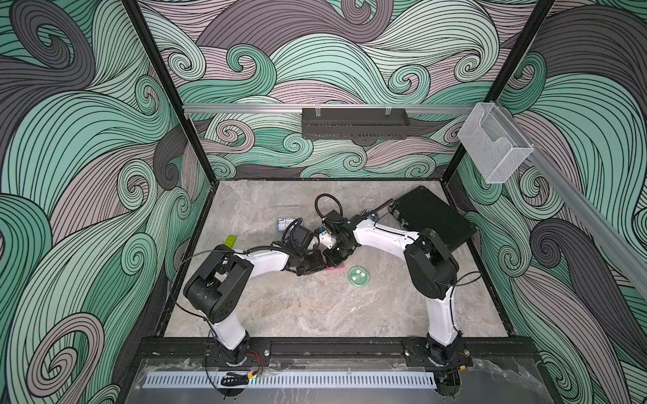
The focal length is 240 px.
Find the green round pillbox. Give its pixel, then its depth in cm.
(359, 276), 89.9 cm
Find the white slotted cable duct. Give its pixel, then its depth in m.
(402, 379), 0.710 m
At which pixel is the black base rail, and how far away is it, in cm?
(146, 348), 76.7 cm
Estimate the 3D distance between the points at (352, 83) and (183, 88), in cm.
63.6
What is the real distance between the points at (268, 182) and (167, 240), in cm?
50.5
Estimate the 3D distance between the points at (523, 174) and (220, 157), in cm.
122.1
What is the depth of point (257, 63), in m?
0.860
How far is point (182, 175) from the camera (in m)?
1.021
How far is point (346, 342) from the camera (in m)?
0.782
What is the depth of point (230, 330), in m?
0.581
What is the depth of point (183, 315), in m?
0.828
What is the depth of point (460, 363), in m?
0.728
